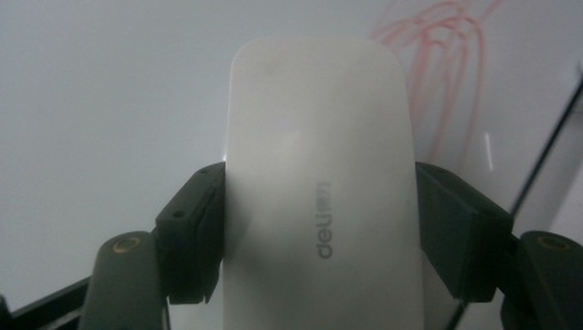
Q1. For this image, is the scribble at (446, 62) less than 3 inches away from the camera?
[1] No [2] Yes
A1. [1]

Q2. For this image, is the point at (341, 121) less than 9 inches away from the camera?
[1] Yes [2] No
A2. [1]

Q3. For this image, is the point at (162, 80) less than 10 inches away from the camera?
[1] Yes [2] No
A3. [1]

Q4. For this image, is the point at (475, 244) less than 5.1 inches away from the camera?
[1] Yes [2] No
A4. [1]

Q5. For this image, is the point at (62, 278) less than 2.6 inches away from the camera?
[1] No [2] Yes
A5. [1]

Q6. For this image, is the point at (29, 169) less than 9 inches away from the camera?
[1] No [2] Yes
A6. [2]

